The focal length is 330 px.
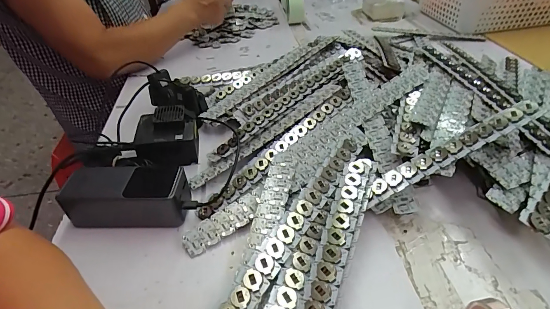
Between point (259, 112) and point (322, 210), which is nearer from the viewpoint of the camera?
point (322, 210)

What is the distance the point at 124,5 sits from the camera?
2.570 ft

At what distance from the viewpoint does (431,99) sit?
0.431m

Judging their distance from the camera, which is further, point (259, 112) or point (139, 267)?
point (259, 112)

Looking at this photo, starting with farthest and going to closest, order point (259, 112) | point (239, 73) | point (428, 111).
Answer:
point (239, 73) > point (259, 112) > point (428, 111)

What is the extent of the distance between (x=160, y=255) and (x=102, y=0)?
586 mm

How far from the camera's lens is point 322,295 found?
279 millimetres

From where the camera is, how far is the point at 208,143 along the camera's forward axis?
19.15 inches

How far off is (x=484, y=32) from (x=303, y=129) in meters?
0.590

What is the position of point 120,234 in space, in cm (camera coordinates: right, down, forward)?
(-17.7, 9.1, 37.5)

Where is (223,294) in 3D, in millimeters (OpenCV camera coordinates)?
(-48, 131, 308)

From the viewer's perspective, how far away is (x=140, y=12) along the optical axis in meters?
0.843

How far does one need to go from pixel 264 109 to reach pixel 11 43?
0.599 meters

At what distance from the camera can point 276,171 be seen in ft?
1.278

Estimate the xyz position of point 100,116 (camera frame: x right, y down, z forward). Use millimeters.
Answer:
(-420, -91, 791)

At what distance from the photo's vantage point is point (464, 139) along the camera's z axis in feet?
1.150

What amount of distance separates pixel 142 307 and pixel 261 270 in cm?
11.6

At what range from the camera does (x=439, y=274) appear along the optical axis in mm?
319

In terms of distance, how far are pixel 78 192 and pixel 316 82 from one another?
0.351 m

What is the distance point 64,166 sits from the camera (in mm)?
449

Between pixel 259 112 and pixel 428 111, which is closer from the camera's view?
pixel 428 111

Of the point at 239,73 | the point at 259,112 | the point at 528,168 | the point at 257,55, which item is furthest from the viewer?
the point at 257,55

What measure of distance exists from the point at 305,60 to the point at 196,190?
30.6 centimetres
